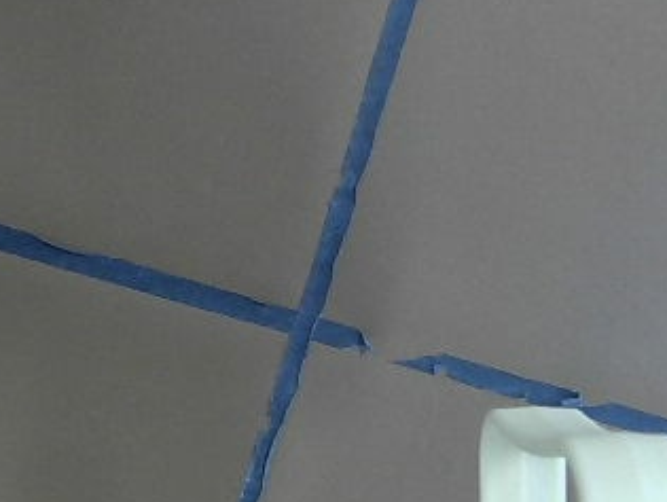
The distance from the camera to the surface at (x=634, y=157) is sixteen inches.
Measured from the camera, the surface at (x=462, y=145) is sixteen inches away.
Between the surface at (x=634, y=157) and the surface at (x=593, y=441), the distance is eleven inches.
The vector from the surface at (x=125, y=9) to the surface at (x=462, y=145) has a length of six inches.
